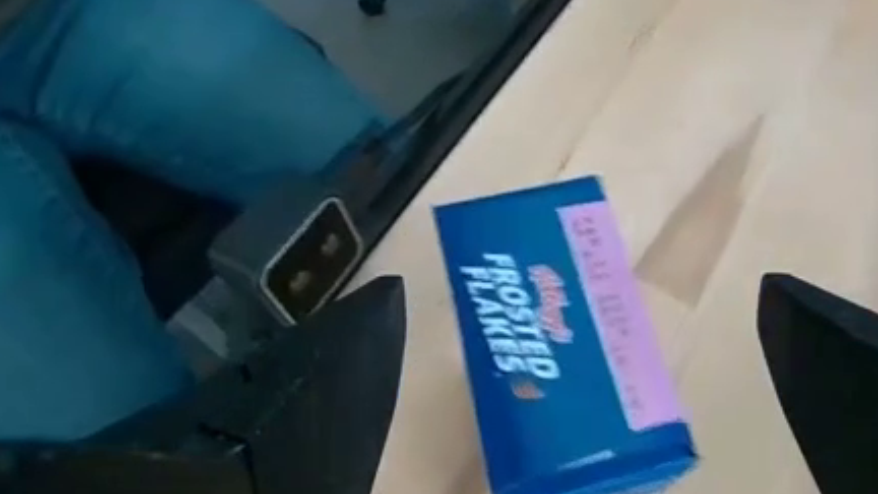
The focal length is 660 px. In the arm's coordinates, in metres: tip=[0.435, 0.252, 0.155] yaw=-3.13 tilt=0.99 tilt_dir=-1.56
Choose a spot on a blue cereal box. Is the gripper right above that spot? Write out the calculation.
Blue cereal box: pixel (588, 448)
Where the gripper would land: (576, 378)
Gap right in the picture ≈ 0.002 m
Gap up in the picture ≈ -0.014 m
Picture right, in the arm's axes = (cos(yaw), sin(yaw)) = (cos(-3.13), sin(-3.13)) = (-1.000, -0.012)
Picture up, in the arm's axes = (-sin(yaw), cos(yaw)) = (0.012, -1.000)
Move = gap right * picture right + gap up * picture up = 0.002 * (-1.000, -0.012) + (-0.014) * (0.012, -1.000) = (-0.002, 0.014) m
Target = tip + move = (0.435, 0.252) + (-0.002, 0.014) = (0.433, 0.266) m
Length of the move = sqrt((-0.002)^2 + 0.014^2) = 0.014 m
Lined up (within 0.02 m)? 0.014 < 0.02, so yes
